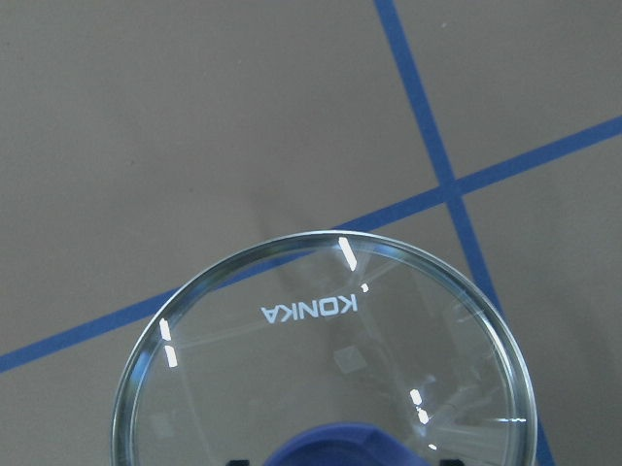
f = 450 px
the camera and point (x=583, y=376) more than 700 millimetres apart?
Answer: No.
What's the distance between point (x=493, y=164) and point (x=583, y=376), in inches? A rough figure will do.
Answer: Approx. 6 inches.
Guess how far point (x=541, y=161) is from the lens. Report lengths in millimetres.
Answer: Approx. 263 millimetres.
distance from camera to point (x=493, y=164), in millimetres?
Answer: Approx. 263 millimetres.
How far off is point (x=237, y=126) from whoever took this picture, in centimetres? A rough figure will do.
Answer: Approx. 26 centimetres.
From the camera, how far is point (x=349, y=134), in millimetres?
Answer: Approx. 260 millimetres.
